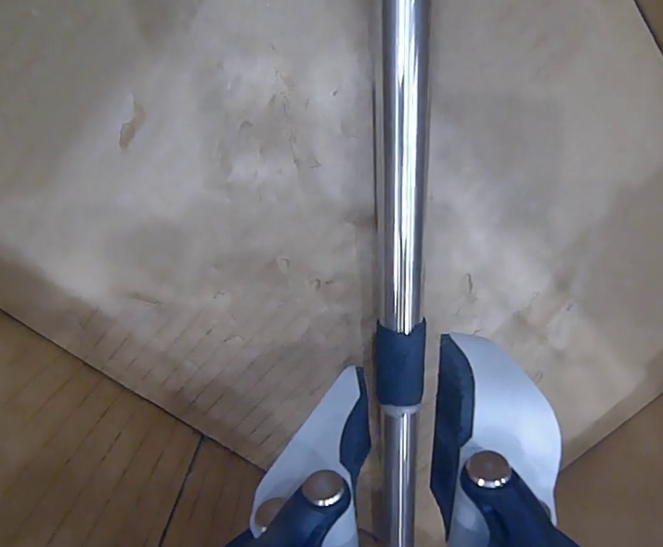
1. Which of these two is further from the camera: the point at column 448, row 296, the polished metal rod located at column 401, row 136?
point at column 448, row 296
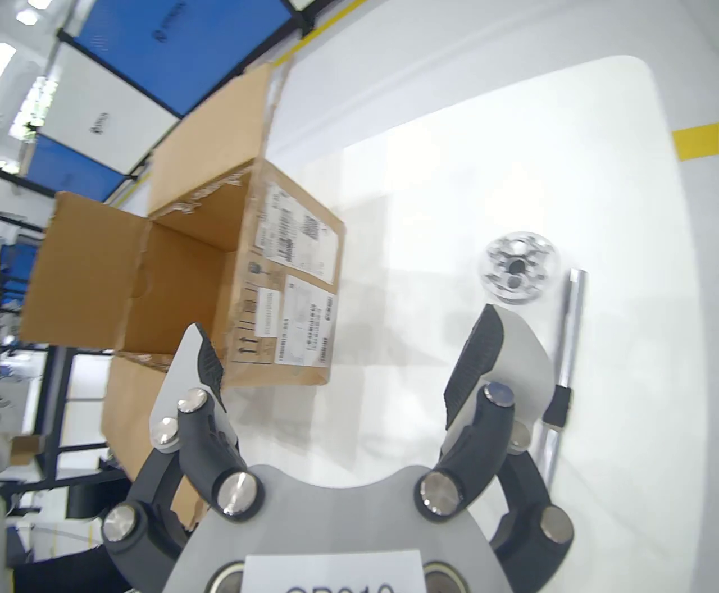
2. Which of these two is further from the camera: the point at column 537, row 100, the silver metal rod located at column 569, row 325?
point at column 537, row 100
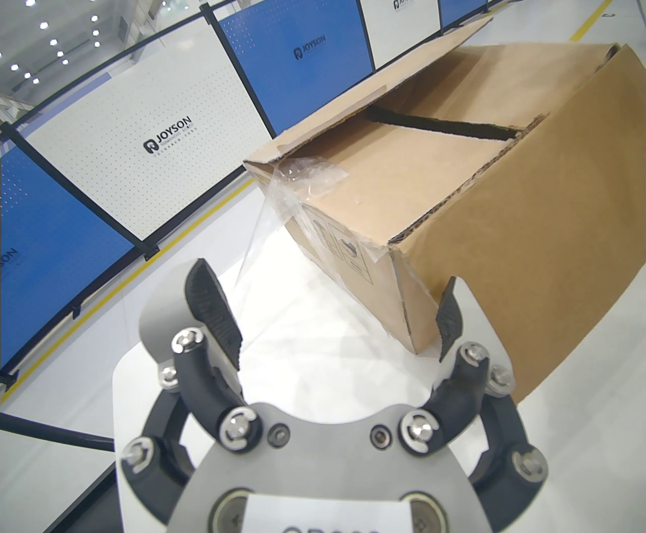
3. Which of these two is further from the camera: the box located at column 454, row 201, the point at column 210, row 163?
point at column 210, row 163
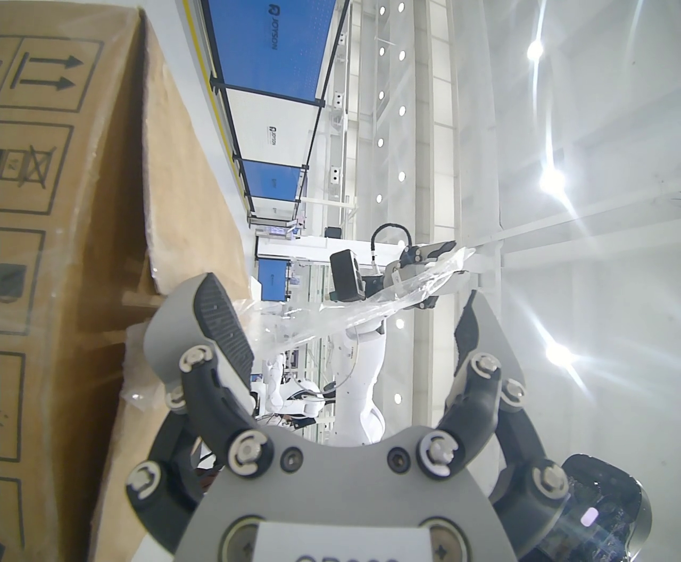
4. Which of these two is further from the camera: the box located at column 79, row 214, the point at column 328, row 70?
point at column 328, row 70
